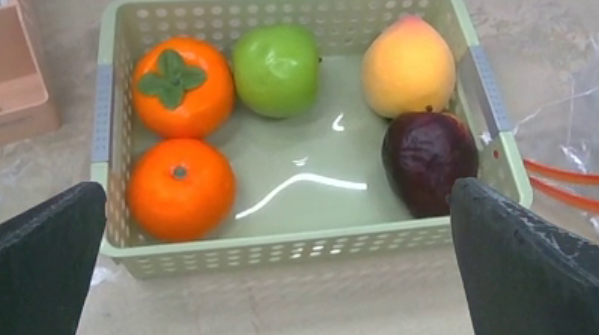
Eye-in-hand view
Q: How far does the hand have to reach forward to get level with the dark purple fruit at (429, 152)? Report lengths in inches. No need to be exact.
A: 7 inches
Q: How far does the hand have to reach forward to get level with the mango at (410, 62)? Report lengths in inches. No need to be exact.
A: 10 inches
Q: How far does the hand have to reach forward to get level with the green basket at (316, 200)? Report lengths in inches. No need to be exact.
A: 7 inches
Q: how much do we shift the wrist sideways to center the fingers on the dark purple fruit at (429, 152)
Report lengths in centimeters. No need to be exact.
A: right by 10 centimeters
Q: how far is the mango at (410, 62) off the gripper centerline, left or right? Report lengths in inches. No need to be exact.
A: right by 4 inches
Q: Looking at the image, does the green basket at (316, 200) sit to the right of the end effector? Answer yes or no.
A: yes
